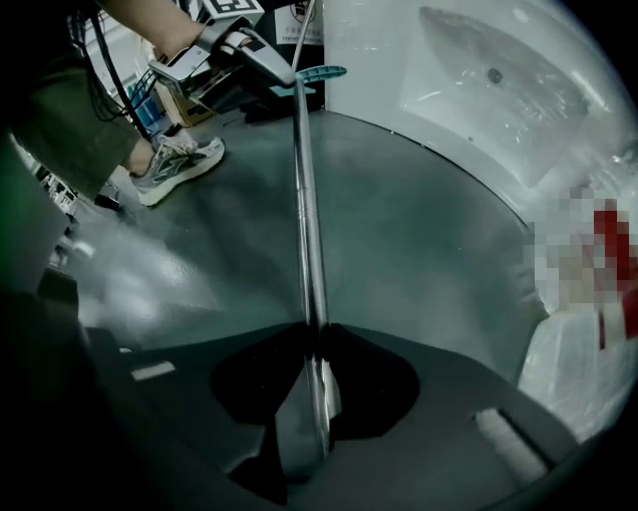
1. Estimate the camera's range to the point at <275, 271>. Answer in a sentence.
I'd say 20.1 centimetres.
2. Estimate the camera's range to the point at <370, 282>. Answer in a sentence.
I'd say 18.9 centimetres.
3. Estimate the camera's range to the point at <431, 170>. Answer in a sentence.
I'd say 29.0 centimetres.
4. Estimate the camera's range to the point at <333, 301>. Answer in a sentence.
I'd say 18.1 centimetres.
